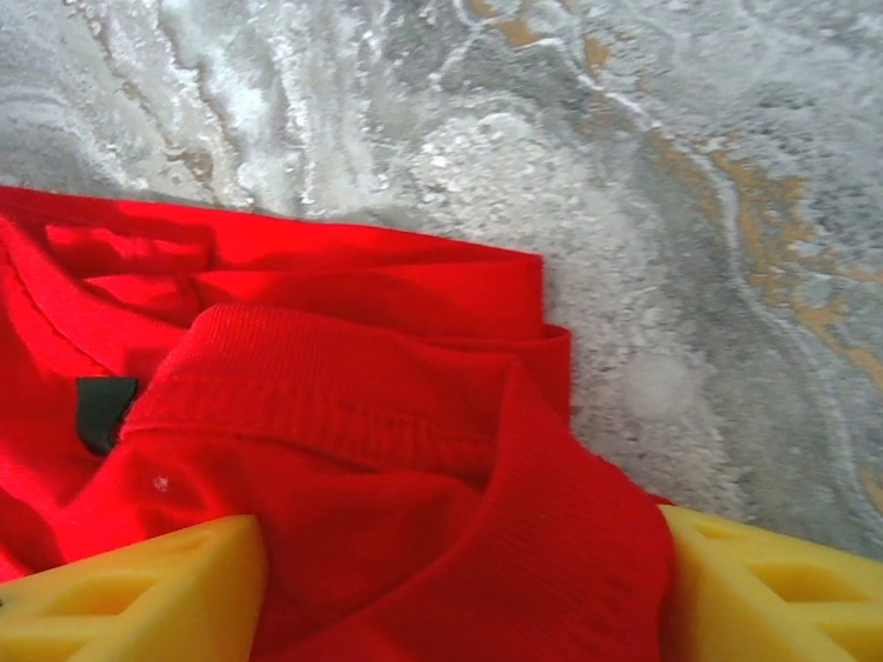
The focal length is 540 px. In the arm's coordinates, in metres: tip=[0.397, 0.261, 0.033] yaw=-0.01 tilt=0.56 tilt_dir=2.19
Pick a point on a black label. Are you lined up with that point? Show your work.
Black label: pixel (104, 410)
Where the gripper would land: (449, 535)
Error right in the picture ~ -0.066 m
Error up in the picture ~ 0.021 m
Picture right, in the arm's axes = (cos(yaw), sin(yaw)) = (cos(-0.01), sin(-0.01)) = (1.000, -0.010)
Picture up, in the arm's axes = (-sin(yaw), cos(yaw)) = (0.010, 1.000)
Move = error right * picture right + error up * picture up = -0.066 * (1.000, -0.010) + 0.021 * (0.010, 1.000) = (-0.066, 0.022) m
Goal = tip + move = (0.397, 0.261) + (-0.066, 0.022) = (0.331, 0.283) m
Length of the move = sqrt((-0.066)**2 + 0.022**2) = 0.070 m
Lined up (within 0.02 m)? 0.070 >= 0.02, so no
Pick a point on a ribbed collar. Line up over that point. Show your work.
Ribbed collar: pixel (552, 523)
Where the gripper would land: (449, 535)
Error right in the picture ~ 0.020 m
Error up in the picture ~ 0.008 m
Picture right, in the arm's axes = (cos(yaw), sin(yaw)) = (cos(-0.01), sin(-0.01)) = (1.000, -0.010)
Picture up, in the arm's axes = (-sin(yaw), cos(yaw)) = (0.010, 1.000)
Move = error right * picture right + error up * picture up = 0.020 * (1.000, -0.010) + 0.008 * (0.010, 1.000) = (0.020, 0.008) m
Goal = tip + move = (0.397, 0.261) + (0.020, 0.008) = (0.417, 0.269) m
Length of the move = sqrt(0.020**2 + 0.008**2) = 0.022 m
Lined up to begin with (within 0.02 m)? 0.022 >= 0.02, so no
